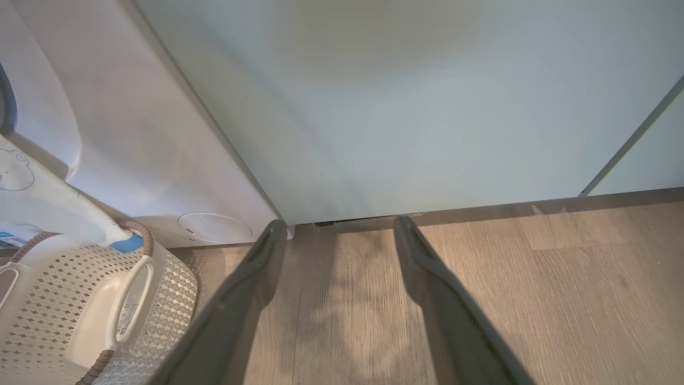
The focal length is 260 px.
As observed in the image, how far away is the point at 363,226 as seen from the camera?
0.47 m

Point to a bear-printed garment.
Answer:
(21, 181)

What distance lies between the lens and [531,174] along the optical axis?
308mm

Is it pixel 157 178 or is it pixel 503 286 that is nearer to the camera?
pixel 157 178

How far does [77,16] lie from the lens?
6.24 inches

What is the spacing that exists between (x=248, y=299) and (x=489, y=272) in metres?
0.42

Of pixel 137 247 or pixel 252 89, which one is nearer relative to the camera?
pixel 252 89

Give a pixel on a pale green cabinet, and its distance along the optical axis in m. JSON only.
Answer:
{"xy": [401, 107], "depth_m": 0.225}

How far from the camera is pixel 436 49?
0.606 ft

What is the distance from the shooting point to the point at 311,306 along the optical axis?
0.41 metres

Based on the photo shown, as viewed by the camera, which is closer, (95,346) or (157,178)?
(157,178)

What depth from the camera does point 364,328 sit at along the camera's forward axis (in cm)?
37.9

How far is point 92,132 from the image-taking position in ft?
0.79

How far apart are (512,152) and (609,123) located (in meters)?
0.09

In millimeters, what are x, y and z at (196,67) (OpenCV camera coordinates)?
(-109, -95, 190)

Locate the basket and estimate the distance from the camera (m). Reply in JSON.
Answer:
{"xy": [80, 305], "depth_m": 0.462}

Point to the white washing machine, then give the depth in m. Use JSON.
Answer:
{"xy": [134, 133], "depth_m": 0.243}

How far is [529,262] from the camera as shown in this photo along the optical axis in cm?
39.2

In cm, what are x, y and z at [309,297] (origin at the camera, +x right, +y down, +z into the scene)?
(-5.2, 16.6, 41.8)

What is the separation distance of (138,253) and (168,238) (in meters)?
0.07

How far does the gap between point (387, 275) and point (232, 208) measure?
25.6 centimetres
